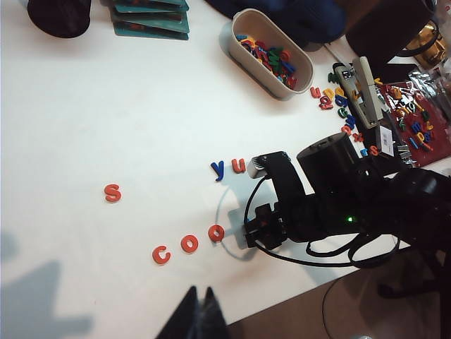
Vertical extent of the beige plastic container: 40 mm
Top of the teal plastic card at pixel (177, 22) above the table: 16 mm
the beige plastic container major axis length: 188 mm
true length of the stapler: 151 mm
